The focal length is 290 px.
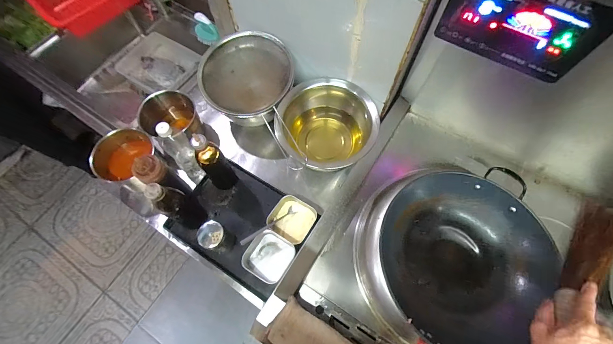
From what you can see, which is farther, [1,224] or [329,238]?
[1,224]

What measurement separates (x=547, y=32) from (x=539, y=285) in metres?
0.513

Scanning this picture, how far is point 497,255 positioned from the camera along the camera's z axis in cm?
67.9

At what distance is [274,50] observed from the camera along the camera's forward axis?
779 millimetres

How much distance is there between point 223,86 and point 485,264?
81.6 cm

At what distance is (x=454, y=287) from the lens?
65.9 cm

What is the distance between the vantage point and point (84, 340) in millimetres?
1283

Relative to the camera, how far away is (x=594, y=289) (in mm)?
463

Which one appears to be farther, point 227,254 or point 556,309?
point 227,254

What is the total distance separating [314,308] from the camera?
67.5cm

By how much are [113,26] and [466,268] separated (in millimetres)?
1367

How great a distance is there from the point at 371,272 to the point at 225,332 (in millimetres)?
1143

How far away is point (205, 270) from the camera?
1.407 m

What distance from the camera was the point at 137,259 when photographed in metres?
1.458

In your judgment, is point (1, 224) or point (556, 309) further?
point (1, 224)

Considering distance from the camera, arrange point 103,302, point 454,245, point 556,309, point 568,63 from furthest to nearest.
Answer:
point 103,302 > point 454,245 > point 568,63 > point 556,309

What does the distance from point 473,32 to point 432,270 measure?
519 mm

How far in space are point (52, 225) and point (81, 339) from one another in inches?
24.70

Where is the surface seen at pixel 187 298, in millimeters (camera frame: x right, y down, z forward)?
(-589, 627, 1420)

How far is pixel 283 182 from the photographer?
2.687 ft

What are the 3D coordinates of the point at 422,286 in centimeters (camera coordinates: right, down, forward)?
(26.2, 25.9, 64.9)

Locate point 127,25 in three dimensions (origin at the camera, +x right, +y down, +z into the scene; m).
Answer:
(-0.692, -0.567, 1.108)

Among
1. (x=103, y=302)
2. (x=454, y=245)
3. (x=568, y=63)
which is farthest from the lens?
(x=103, y=302)
